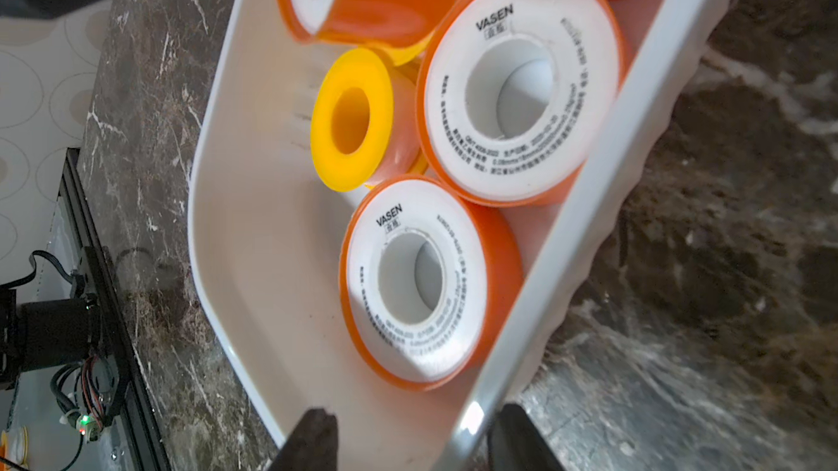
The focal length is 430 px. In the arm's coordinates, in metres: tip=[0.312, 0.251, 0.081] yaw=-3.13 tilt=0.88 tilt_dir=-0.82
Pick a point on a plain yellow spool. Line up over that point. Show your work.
Plain yellow spool: pixel (352, 142)
Spot straight below the gripper: (542, 365)
Error right in the image ≈ -0.077 m
Error up in the image ≈ 0.082 m
Image right, in the arm's axes = (cos(yaw), sin(yaw)) = (cos(-3.13), sin(-3.13)) = (-1.000, -0.012)
Image up, in the arm's axes = (-sin(yaw), cos(yaw)) = (0.012, -1.000)
Move = error right * image right + error up * image up = -0.077 * (-1.000, -0.012) + 0.082 * (0.012, -1.000) = (0.078, -0.081) m
New position = tip + move = (0.312, 0.251) + (0.078, -0.081) = (0.390, 0.170) m
Distance to move = sqrt(0.078^2 + (-0.081)^2) = 0.112 m
Lined up before moving (within 0.02 m)? 0.112 >= 0.02, so no
